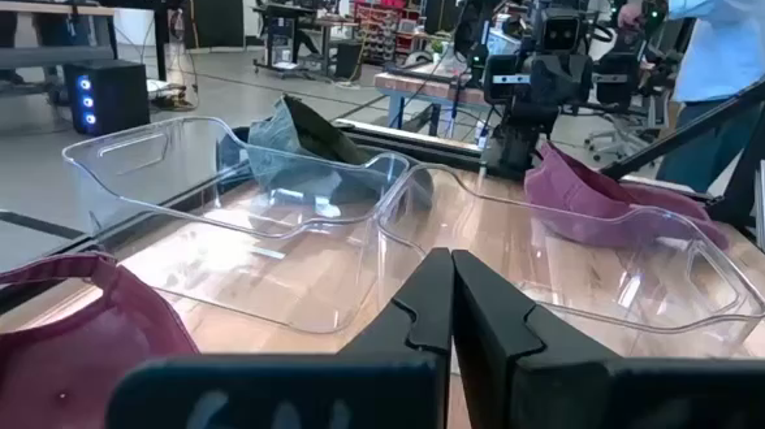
On which side should I place a label so it stays clear of the maroon cloth near (68, 358), left or right?

right

Would a person facing the camera need to reach to their right to get the tray near (655, 294)?

no

